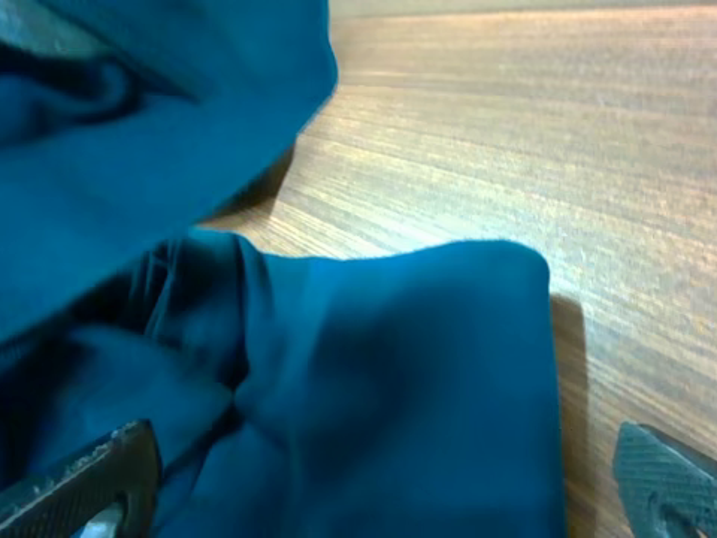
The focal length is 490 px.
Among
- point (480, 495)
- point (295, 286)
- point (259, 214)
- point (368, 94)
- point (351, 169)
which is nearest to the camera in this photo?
point (480, 495)

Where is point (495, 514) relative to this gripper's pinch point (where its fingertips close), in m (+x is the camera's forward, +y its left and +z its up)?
(0.056, -0.036, -0.044)

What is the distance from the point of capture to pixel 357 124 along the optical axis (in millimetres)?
402

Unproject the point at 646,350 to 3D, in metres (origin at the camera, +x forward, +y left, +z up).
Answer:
(0.168, -0.105, -0.030)

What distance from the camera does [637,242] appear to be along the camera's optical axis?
197mm

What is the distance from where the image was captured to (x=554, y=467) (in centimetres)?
15.0

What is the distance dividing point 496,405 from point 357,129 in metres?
0.28

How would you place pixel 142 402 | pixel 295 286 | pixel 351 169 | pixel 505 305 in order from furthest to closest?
pixel 351 169, pixel 295 286, pixel 142 402, pixel 505 305

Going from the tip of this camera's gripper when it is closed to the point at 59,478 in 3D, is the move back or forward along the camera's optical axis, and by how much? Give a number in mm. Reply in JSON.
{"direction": "back", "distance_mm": 23}

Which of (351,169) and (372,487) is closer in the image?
(372,487)

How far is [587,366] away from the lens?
17.6cm

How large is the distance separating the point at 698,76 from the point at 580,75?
0.226 feet

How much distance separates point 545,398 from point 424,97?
0.28 m

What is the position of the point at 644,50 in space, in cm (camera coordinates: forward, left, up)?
(27.5, -17.2, 13.2)

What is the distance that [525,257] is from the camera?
0.18 m

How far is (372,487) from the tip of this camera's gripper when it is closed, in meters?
0.09

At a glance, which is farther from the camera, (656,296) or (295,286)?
(295,286)

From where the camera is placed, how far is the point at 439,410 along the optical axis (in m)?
0.17

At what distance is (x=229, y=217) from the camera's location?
1.346ft

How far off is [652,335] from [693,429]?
37 millimetres

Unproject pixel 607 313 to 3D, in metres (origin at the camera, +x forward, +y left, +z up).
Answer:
(0.185, -0.099, -0.018)

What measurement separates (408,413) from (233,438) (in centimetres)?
7.7

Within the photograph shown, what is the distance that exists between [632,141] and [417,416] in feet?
0.58

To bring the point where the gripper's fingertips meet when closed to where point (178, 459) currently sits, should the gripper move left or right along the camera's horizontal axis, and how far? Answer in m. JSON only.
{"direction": "left", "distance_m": 0.079}

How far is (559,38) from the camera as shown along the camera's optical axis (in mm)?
332

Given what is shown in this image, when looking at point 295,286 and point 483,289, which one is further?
point 295,286

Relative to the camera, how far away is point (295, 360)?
20.6cm
